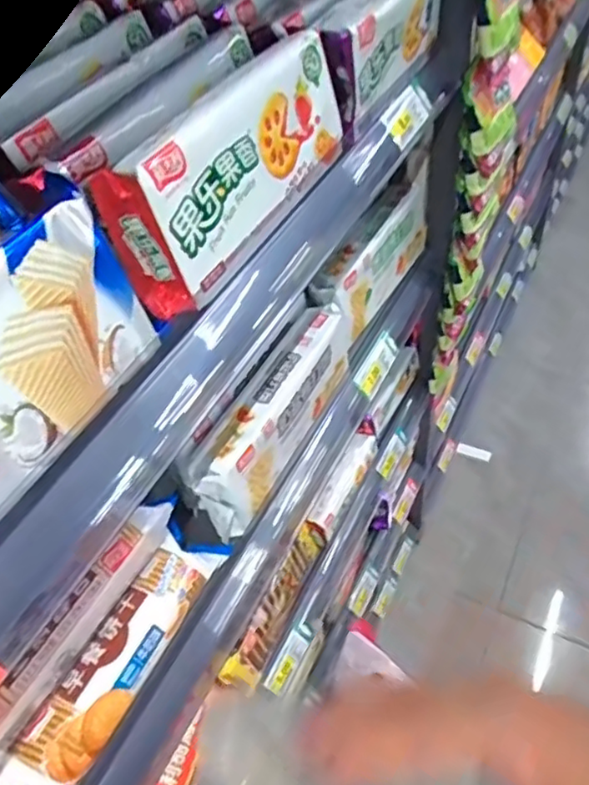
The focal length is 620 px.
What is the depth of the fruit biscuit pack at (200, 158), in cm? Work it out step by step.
Endpoints: (119, 259), (336, 99)
True size ≈ 18.6 cm
Size in pixels = √((336 - 119)² + (259 - 99)²) = 270 px
Depth = focal length × true size / size in pixels = 620 × 18.6 / 270 = 42.7 cm
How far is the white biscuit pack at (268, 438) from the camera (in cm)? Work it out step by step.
Endpoints: (340, 309), (206, 511)
True size ≈ 23.8 cm
Size in pixels = √((340 - 206)² + (511 - 309)²) = 242 px
Depth = focal length × true size / size in pixels = 620 × 23.8 / 242 = 61.0 cm
